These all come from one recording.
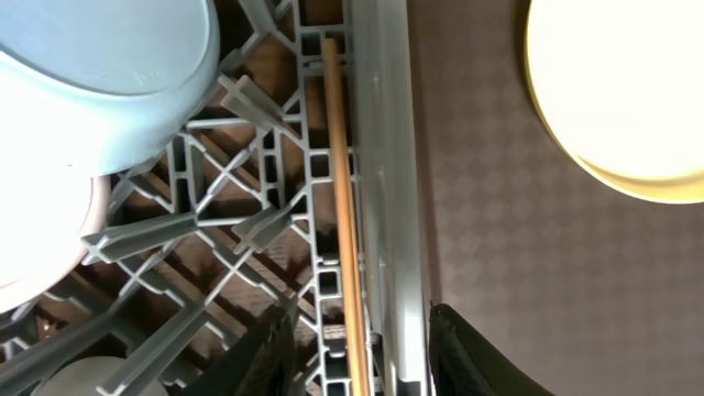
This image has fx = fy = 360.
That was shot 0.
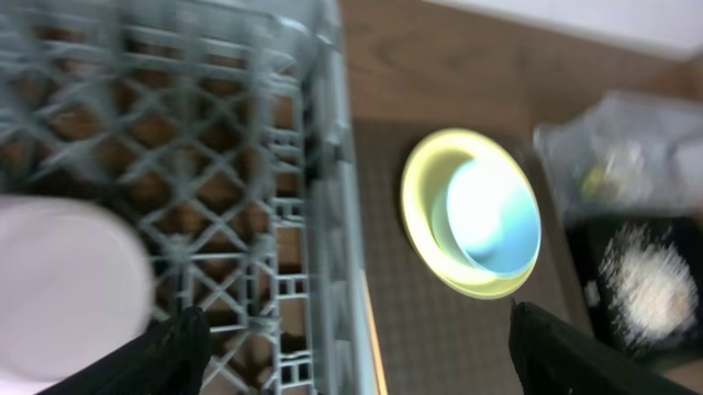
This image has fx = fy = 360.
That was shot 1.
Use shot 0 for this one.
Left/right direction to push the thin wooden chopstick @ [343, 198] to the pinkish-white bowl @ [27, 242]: left.
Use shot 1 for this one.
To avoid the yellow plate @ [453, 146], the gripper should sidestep left.
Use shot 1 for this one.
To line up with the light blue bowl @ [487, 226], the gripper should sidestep right.
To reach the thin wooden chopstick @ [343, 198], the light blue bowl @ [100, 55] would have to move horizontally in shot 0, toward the right.
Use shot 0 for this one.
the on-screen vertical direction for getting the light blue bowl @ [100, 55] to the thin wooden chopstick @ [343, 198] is down
